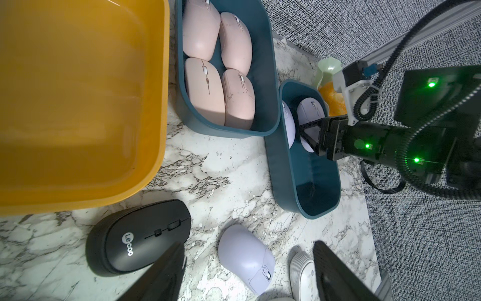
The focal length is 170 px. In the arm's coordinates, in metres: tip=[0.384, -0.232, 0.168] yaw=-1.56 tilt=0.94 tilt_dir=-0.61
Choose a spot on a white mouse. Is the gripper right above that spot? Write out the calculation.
White mouse: at (303, 273)
Going straight down, the gripper lands at: (176, 223)
Gap right in the picture ≈ 0.224 m
Gap up in the picture ≈ -0.095 m
Picture right, in the arm's axes = (cos(yaw), sin(yaw)) = (cos(-1.56), sin(-1.56)) = (0.011, -1.000)
Picture up, in the arm's axes = (-sin(yaw), cos(yaw)) = (1.000, 0.011)
Move = gap right × picture right + gap up × picture up = 0.224 × (0.011, -1.000) + (-0.095) × (1.000, 0.011) = (-0.093, -0.225) m
New position = tip + move = (0.384, -0.232) + (-0.093, -0.225) = (0.291, -0.457) m
Length of the move = √((-0.093)² + (-0.225)²) = 0.243 m
Lined up (within 0.02 m)? 0.243 ≥ 0.02, so no
